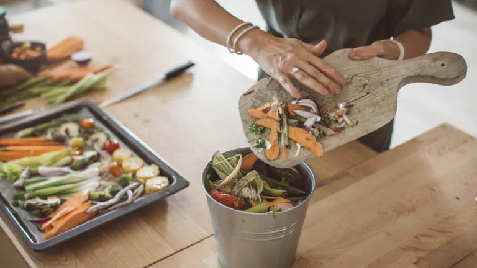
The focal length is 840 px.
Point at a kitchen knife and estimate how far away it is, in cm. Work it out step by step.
Location: (148, 85)
Opposite edges: (99, 106), (194, 64)
Apparent size = √((194 - 99)² + (106 - 64)²) = 104 px
Actual size ≈ 23.7 cm
Distance from the camera = focal length · actual size / apparent size = 840 · 23.7 / 104 = 191.4 cm
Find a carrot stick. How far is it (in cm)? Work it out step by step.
Location: (35, 147)
Opposite edges: (4, 148), (64, 147)
Apparent size = √((64 - 4)² + (148 - 147)²) = 60 px
Actual size ≈ 12.1 cm
Distance from the camera = focal length · actual size / apparent size = 840 · 12.1 / 60 = 169.4 cm
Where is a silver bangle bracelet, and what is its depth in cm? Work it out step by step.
Location: (232, 34)
Opposite edges: (227, 48), (246, 22)
Apparent size = √((246 - 227)² + (48 - 22)²) = 32 px
Actual size ≈ 6.0 cm
Distance from the camera = focal length · actual size / apparent size = 840 · 6.0 / 32 = 157.5 cm
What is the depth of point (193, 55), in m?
2.064
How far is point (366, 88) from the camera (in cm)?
142.9
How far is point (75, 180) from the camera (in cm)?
159.3
